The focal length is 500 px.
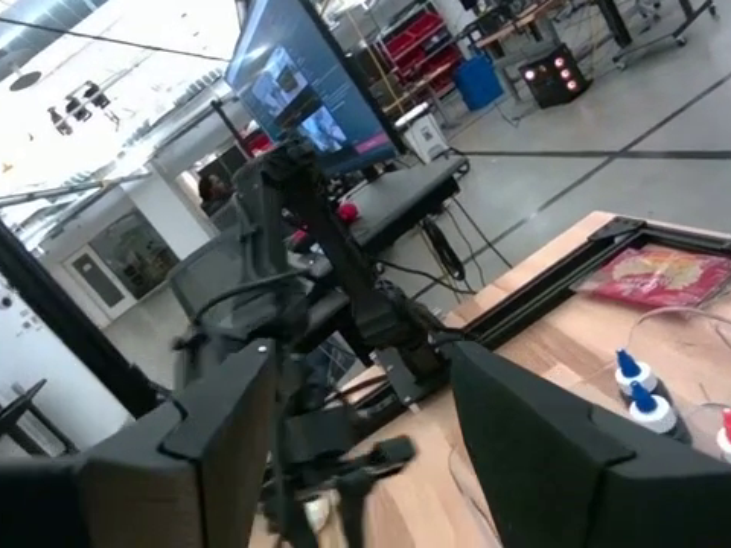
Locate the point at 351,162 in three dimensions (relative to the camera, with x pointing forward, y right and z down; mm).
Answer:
(1187, -37, -267)

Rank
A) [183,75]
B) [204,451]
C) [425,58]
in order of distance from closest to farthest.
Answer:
[204,451]
[183,75]
[425,58]

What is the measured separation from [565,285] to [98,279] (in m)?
4.777

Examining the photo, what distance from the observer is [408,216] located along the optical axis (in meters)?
1.179

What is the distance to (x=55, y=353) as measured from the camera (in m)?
3.739

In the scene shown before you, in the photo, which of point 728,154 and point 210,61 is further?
point 210,61

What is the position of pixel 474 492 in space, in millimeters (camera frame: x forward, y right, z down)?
(555, 118, 240)

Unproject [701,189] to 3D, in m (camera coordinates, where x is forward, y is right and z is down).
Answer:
(2.460, 1.563, -0.396)

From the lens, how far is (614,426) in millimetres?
71

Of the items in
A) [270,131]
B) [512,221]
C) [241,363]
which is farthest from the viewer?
[512,221]

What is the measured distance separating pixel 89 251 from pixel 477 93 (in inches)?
172.10

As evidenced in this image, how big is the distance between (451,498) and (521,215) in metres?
3.002

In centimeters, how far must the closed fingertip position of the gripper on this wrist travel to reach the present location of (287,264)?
42.9

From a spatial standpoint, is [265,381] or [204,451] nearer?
[204,451]

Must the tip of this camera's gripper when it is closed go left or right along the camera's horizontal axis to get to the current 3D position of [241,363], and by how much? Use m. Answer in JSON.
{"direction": "left", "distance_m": 0.023}

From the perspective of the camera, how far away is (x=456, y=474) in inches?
23.34

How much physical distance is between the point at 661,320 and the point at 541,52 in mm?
4864

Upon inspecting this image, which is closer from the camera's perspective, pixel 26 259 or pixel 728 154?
pixel 26 259

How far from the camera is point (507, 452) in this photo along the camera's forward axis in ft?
0.273

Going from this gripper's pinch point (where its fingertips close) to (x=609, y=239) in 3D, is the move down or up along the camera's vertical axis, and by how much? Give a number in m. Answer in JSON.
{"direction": "up", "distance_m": 0.071}

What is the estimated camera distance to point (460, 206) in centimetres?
416.6

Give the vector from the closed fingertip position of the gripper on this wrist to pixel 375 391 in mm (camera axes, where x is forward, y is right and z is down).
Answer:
(696, 14, 172)

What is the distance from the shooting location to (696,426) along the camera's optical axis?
48.1 cm

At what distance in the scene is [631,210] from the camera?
265.8 cm

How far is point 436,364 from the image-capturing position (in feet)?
2.444

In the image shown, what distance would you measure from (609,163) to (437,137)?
8.691 feet

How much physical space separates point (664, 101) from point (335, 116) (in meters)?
3.318
